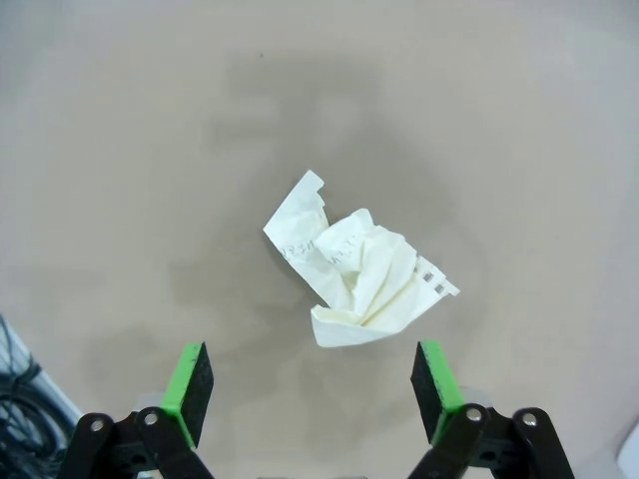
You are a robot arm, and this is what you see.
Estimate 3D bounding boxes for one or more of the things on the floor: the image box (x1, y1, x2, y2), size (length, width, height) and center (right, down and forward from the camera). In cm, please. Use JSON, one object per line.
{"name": "crumpled white paper", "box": [264, 171, 459, 347], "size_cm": [10.7, 6.5, 2.9], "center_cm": [1.8, 2.2, 18.7]}

